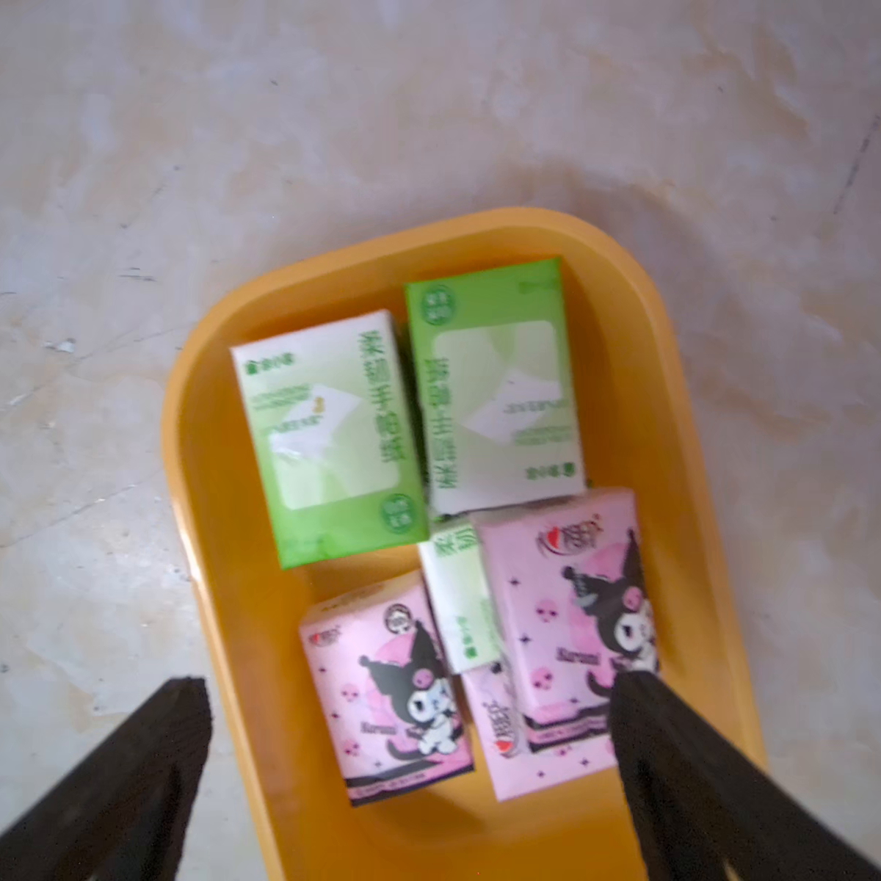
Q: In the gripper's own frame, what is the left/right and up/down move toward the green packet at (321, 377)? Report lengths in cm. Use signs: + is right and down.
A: [-2.6, -3.2]
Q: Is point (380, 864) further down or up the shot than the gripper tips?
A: down
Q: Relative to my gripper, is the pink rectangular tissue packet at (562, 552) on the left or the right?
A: right
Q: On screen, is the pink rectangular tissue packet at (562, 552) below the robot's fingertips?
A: no
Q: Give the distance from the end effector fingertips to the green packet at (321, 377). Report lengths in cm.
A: 9.8
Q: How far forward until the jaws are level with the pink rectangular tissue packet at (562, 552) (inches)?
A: 2.7
